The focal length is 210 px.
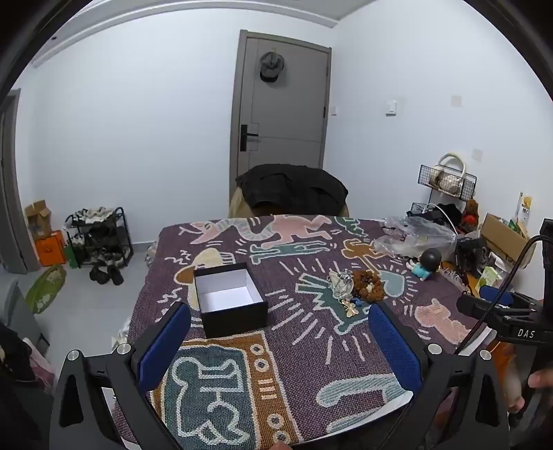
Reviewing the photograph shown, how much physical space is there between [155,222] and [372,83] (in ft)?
6.98

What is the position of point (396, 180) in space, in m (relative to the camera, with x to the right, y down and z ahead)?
(0.724, -0.371, 1.124)

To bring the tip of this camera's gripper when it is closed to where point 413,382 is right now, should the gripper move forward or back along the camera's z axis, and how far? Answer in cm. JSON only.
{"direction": "back", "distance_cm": 7.2}

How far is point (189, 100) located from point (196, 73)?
257 mm

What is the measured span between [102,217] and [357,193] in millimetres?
2099

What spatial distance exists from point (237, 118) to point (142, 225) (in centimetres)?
128.3

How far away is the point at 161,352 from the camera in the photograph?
0.07m

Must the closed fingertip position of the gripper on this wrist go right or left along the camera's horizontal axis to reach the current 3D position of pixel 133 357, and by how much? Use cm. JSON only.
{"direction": "left", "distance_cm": 5.6}

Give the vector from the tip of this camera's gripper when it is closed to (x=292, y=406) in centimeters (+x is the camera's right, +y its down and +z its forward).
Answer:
(1.9, 17.8, 8.2)

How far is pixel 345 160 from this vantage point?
1.61 m

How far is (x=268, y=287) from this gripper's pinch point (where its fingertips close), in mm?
310

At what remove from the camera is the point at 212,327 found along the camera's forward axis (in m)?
0.29

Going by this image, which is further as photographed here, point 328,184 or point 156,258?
point 328,184

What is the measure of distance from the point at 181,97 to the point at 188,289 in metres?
1.68

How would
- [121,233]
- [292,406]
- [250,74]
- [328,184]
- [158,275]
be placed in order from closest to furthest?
[292,406] < [158,275] < [328,184] < [250,74] < [121,233]

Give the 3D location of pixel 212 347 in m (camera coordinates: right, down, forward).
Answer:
(-0.099, 0.160, 0.279)

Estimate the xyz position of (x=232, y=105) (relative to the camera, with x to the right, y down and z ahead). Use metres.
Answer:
(-0.381, -1.122, 1.481)

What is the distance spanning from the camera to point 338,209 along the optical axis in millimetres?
887

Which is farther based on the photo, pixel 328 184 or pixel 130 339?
pixel 328 184

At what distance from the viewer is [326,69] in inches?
59.30

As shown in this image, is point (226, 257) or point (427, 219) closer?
point (226, 257)

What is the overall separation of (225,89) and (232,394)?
1900 mm

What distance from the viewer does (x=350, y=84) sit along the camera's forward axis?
1320 mm

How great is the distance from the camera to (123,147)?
1321 millimetres

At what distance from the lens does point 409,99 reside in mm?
866

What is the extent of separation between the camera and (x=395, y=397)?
8.26 inches

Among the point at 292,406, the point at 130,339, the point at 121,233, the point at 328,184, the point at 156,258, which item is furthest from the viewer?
the point at 121,233
